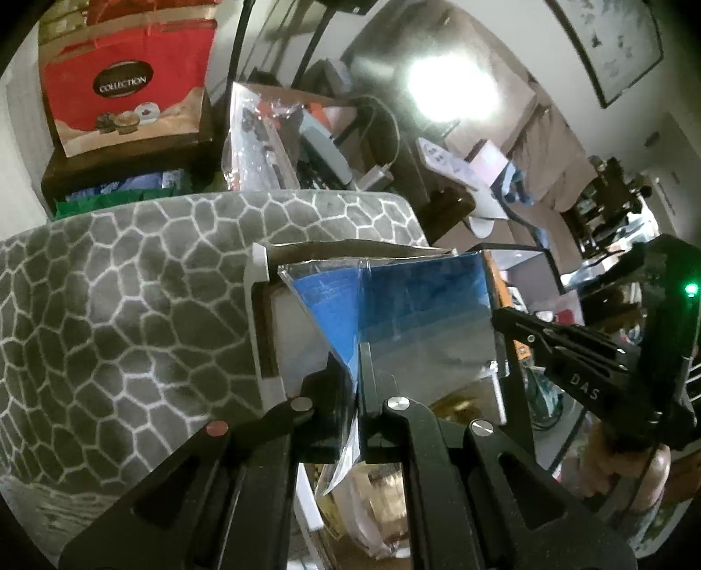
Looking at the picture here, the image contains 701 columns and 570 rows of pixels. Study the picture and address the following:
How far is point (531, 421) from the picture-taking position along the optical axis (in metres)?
0.218

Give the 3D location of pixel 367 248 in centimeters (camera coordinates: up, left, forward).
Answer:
(2.5, -1.4, 19.7)

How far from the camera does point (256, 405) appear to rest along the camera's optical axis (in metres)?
0.171

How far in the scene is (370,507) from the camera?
12.2 centimetres

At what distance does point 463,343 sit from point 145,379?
0.224 metres

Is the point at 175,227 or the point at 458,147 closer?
the point at 175,227

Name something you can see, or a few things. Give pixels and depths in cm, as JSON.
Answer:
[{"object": "packet", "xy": [416, 316], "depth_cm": 15.7}]

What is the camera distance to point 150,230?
6.94 inches

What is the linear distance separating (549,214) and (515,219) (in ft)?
2.510

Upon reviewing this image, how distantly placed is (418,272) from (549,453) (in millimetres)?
403

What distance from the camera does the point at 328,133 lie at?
552 mm

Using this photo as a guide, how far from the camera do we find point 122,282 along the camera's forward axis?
15.4 cm

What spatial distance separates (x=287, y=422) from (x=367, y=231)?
0.233 m

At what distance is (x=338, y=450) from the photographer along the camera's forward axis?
6.9cm

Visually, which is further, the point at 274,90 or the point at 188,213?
the point at 274,90

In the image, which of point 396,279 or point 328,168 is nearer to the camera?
point 396,279

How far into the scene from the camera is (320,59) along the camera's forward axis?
0.725m

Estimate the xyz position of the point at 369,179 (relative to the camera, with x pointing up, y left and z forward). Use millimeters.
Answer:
(216, -44, 536)
